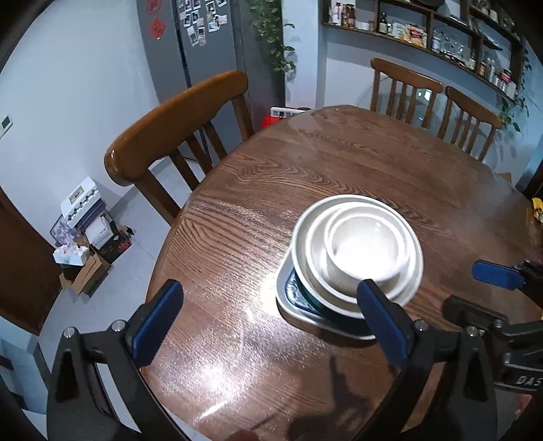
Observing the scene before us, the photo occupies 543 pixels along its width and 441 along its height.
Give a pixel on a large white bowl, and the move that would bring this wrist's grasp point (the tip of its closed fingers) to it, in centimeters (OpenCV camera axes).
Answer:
(415,271), offset (14.1, 1.4, 3.4)

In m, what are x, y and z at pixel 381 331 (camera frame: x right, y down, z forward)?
(0.048, 0.049, 0.074)

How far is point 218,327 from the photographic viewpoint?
20.8cm

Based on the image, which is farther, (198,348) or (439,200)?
(439,200)

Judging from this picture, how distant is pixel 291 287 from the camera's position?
0.206m

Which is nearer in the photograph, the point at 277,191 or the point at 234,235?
the point at 234,235

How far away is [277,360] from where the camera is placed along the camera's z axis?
18.4cm

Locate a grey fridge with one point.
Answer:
[193, 44]

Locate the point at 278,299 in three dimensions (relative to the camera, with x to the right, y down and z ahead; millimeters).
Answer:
(6, 79, 201)

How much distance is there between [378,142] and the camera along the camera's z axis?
1.381 feet

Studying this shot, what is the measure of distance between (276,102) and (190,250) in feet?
4.381

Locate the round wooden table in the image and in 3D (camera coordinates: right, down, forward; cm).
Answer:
(339, 163), at (12.8, -11.3, 37.2)

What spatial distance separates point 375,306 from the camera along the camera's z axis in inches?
3.29

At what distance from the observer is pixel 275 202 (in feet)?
1.042

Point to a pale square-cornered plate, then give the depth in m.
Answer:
[288,305], 0.196 m

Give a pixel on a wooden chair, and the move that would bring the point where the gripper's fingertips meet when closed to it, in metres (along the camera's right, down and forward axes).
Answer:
(176,119), offset (-0.194, -0.242, 0.220)

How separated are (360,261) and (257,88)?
1211 millimetres

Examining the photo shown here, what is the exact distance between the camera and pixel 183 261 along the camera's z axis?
0.262 metres

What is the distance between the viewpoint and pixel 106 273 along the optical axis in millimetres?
1017

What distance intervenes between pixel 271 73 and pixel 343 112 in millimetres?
838

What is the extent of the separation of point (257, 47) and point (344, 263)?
120.2 centimetres

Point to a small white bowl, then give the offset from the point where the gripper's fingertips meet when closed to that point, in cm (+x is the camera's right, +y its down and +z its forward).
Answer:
(365, 251), offset (8.6, -0.8, 4.7)

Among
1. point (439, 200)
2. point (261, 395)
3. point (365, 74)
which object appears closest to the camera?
point (261, 395)
